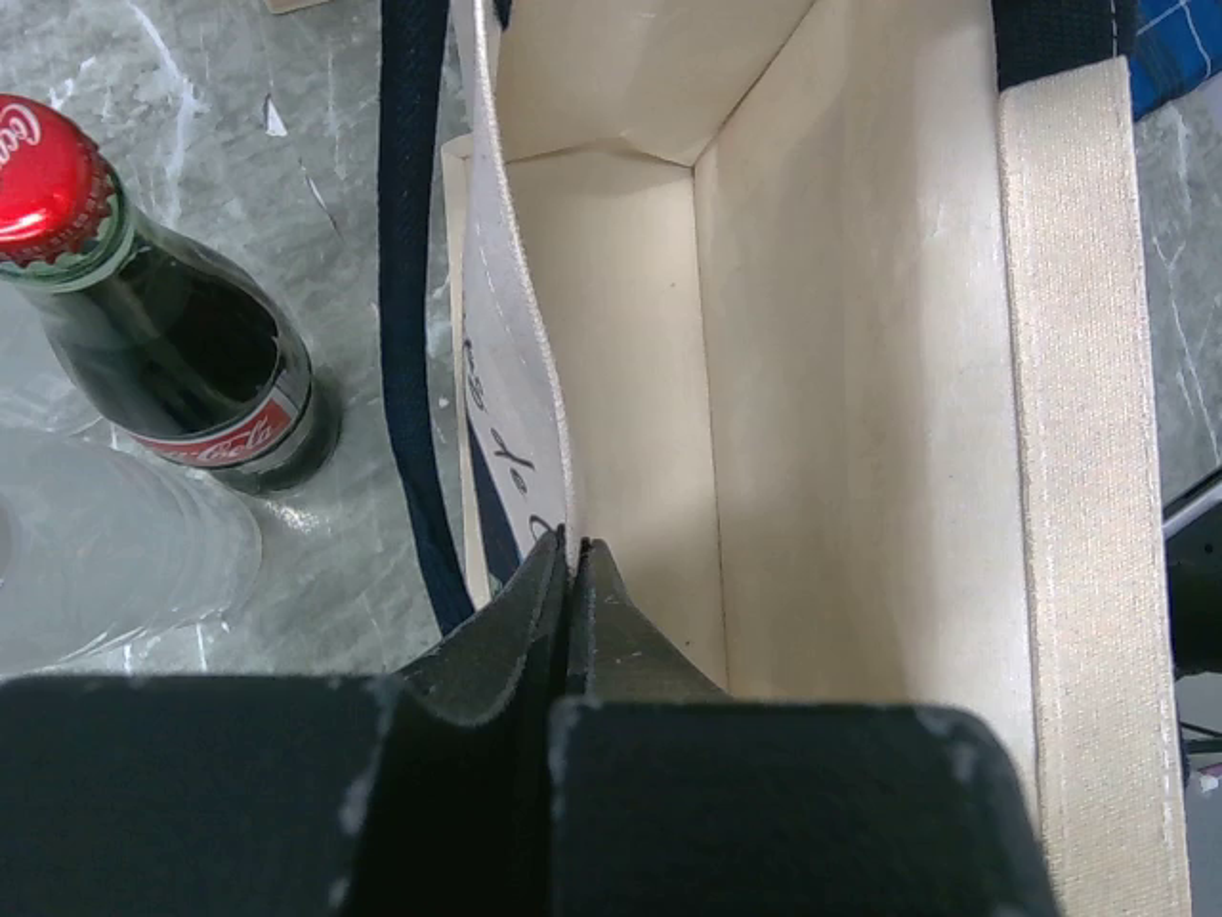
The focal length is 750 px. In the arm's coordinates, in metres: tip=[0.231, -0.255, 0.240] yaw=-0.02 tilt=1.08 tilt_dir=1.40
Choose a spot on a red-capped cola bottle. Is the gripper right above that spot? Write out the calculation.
Red-capped cola bottle: at (184, 354)
Spot straight below the gripper: (468, 577)
Offset right in the image ≈ -0.088 m
Offset up in the image ≈ 0.047 m
Image right, in the arm's axes = (cos(yaw), sin(yaw)) = (cos(-0.02), sin(-0.02)) = (1.000, -0.020)
Image up, in the arm's axes = (-sin(yaw), cos(yaw)) = (0.020, 1.000)
Move = offset right * image right + offset up * image up = -0.088 * (1.000, -0.020) + 0.047 * (0.020, 1.000) = (-0.087, 0.049) m
Target = tip + move = (0.231, -0.255) + (-0.087, 0.049) = (0.144, -0.206) m
Length of the move = sqrt((-0.087)^2 + 0.049^2) = 0.100 m
Lined up (within 0.02 m)? 0.100 >= 0.02, so no
